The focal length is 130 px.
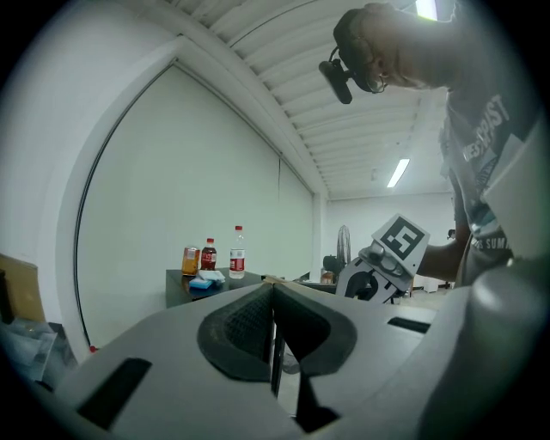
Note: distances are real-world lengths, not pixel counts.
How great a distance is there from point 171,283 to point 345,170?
3.410m

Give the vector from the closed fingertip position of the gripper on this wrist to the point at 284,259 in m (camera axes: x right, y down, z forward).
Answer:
(0.140, 0.526, 1.748)

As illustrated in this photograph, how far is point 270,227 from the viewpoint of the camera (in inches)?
63.41

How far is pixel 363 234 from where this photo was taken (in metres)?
3.346

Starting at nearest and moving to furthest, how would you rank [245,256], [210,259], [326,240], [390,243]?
[390,243]
[210,259]
[245,256]
[326,240]

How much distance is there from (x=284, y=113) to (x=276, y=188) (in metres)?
1.075

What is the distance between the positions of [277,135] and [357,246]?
352.9 centimetres

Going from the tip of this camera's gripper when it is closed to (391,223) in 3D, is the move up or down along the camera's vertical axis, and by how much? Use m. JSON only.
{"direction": "up", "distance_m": 0.047}

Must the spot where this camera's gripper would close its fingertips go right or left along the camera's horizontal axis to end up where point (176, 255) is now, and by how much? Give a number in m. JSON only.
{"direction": "left", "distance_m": 0.628}

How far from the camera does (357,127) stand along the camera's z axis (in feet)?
5.016

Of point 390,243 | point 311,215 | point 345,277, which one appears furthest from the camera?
point 311,215

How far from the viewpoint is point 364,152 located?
2011mm

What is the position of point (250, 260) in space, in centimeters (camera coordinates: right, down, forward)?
(-23.8, 41.6, 127.0)

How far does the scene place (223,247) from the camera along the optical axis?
1.017 meters

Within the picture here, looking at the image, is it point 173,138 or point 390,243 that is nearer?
point 390,243

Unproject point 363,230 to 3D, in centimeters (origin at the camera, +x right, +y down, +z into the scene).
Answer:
(265.1, 32.1, 337.1)

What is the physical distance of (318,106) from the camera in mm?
1348

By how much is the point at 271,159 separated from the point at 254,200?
30.02 inches

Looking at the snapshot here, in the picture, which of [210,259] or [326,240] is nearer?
[210,259]

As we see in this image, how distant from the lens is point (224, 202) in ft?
3.446

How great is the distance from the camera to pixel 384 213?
126.33 inches

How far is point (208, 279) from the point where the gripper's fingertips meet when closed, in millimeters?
385

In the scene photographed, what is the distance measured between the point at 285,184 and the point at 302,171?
692 mm

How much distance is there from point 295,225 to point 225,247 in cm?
145.4

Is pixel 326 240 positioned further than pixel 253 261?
Yes

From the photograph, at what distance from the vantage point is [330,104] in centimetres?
127.2

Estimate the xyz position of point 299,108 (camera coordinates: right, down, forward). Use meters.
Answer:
(0.345, -1.507, 1.420)
